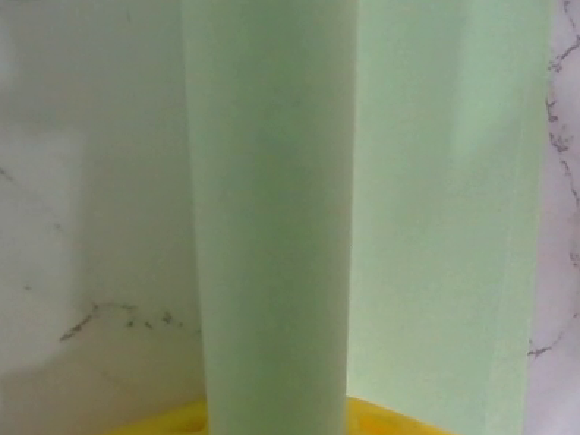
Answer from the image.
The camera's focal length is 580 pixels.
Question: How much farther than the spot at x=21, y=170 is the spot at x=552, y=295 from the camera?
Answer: Estimated 6.0 cm.

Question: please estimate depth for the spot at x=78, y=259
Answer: Depth: 7.2 cm.

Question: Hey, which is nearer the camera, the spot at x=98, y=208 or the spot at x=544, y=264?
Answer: The spot at x=98, y=208 is in front.

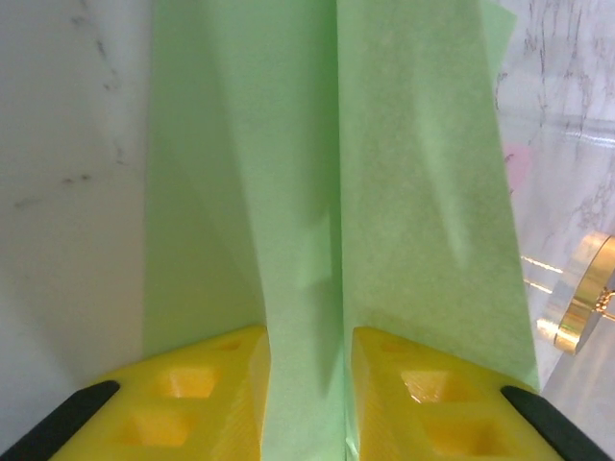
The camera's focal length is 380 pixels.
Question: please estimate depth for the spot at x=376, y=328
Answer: Depth: 8.9 cm.

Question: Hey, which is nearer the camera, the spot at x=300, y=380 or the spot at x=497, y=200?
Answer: The spot at x=497, y=200 is in front.

